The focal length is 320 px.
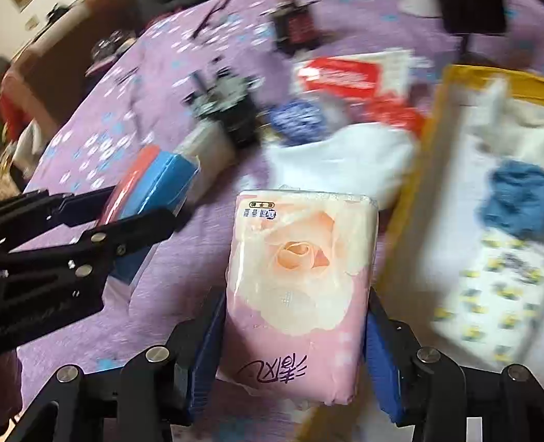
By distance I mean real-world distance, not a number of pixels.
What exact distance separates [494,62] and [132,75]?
587mm

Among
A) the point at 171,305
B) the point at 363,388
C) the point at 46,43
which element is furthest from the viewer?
the point at 46,43

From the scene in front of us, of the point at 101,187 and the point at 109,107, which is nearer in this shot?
the point at 101,187

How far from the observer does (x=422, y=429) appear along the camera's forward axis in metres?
0.051

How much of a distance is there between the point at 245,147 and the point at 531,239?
25.3cm

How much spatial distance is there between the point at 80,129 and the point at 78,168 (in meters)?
0.128

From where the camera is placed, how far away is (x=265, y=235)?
112 mm

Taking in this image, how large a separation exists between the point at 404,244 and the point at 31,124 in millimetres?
1752

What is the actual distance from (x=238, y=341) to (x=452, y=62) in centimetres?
33.7

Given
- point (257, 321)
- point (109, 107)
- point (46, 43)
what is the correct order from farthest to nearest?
1. point (46, 43)
2. point (109, 107)
3. point (257, 321)

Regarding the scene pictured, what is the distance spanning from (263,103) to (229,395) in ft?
0.900

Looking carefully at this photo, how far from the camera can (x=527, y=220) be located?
0.144 metres

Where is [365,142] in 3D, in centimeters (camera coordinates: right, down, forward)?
(5.6, -4.7, 17.9)

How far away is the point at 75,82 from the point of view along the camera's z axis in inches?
49.06

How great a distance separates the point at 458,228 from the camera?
18.4cm

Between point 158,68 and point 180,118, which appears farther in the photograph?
point 158,68

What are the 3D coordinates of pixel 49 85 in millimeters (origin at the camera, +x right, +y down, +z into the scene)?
(-1054, -616, 1110)

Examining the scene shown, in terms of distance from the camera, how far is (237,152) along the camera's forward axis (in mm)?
296

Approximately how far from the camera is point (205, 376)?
0.080 m

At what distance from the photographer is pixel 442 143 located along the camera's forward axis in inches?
8.59

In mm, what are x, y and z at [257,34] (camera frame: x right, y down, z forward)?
(-26, -288, 431)

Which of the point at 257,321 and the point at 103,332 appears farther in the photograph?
the point at 103,332

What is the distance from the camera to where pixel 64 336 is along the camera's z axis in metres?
0.251
